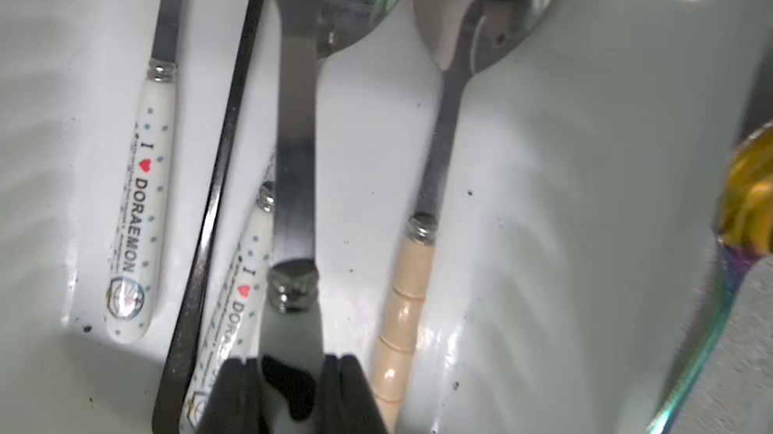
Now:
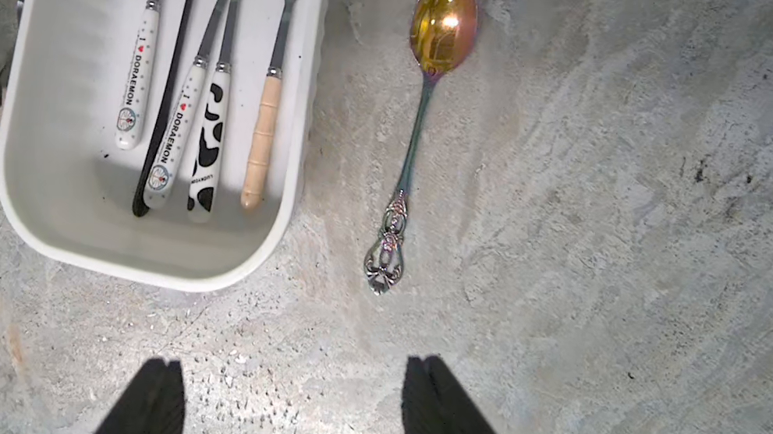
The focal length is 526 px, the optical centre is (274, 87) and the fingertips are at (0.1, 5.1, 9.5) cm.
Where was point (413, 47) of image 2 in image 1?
[727, 214]
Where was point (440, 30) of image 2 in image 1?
out of view
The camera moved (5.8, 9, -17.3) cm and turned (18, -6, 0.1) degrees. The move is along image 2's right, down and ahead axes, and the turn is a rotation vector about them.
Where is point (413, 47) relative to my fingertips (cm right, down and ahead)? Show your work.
Match in image 1: (727, 214)
Lens distortion: small
Without the rotation = (727, 214) rotated by (-18, 6, -0.1) degrees = (916, 438)
Disparity in x = 916 − 413 = 503 px
Pixels from centre = 916 − 274 = 642 px
Depth = (focal length × move right − pixels from centre × move ahead) ÷ disparity = (526 × 5.8 − 642 × (-17.3)) ÷ 503 = (3050.8 − (-11106.6)) ÷ 503 = 14157.4 ÷ 503 = 28.1 cm
Right of the camera ≈ 7.5 cm
Down from the camera ≈ -2.0 cm
From the fingertips = (right, down, depth) − fingertips = (7.5, -2.0, 28.1) − (0.1, 5.1, 9.5) = (7.4, -7.1, 18.6) cm
If I closed now, would that point be between the fingertips? no
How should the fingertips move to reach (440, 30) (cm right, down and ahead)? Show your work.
Match in image 1: out of view, so can't triangulate
Estimated depth ≈ 27.1 cm
Right of the camera ≈ 8.5 cm
Down from the camera ≈ -2.7 cm
From the fingertips = (right, down, depth) − fingertips = (8.5, -2.7, 27.1) − (0.1, 5.1, 9.5) = (8.4, -7.8, 17.6) cm
If I closed now, would that point be between the fingertips? no
